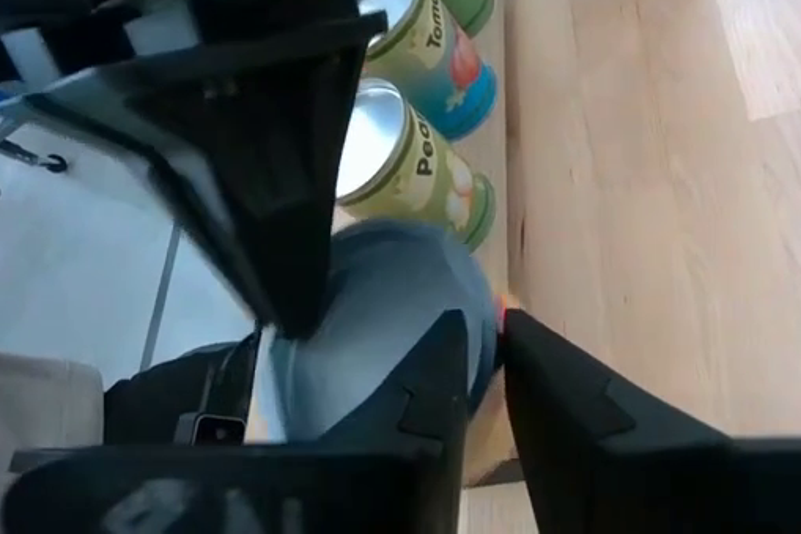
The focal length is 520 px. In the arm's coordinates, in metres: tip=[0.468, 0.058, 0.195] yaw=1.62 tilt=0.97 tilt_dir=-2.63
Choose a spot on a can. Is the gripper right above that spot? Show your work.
Can: at (406, 180)
Spot straight below the gripper: (677, 438)
Gap right in the image ≈ -0.078 m
Gap up in the image ≈ 0.110 m
Image right, in the arm's axes = (cos(yaw), sin(yaw)) = (cos(1.62), sin(1.62)) = (-0.049, 0.999)
Image up, in the arm's axes = (-sin(yaw), cos(yaw)) = (-0.999, -0.049)
Move = gap right * image right + gap up * image up = -0.078 * (-0.049, 0.999) + 0.110 * (-0.999, -0.049) = (-0.106, -0.083) m
Target = tip + move = (0.468, 0.058) + (-0.106, -0.083) = (0.362, -0.025) m
Distance to move = sqrt((-0.106)^2 + (-0.083)^2) = 0.135 m
Lined up (within 0.02 m)? 0.135 >= 0.02, so no
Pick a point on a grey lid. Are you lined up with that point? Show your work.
Grey lid: at (375, 129)
Spot straight below the gripper: (677, 438)
Gap right in the image ≈ -0.083 m
Gap up in the image ≈ 0.129 m
Image right, in the arm's axes = (cos(yaw), sin(yaw)) = (cos(1.62), sin(1.62)) = (-0.049, 0.999)
Image up, in the arm's axes = (-sin(yaw), cos(yaw)) = (-0.999, -0.049)
Move = gap right * image right + gap up * image up = -0.083 * (-0.049, 0.999) + 0.129 * (-0.999, -0.049) = (-0.125, -0.089) m
Target = tip + move = (0.468, 0.058) + (-0.125, -0.089) = (0.343, -0.031) m
Distance to move = sqrt((-0.125)^2 + (-0.089)^2) = 0.153 m
Lined up (within 0.02 m)? 0.153 >= 0.02, so no
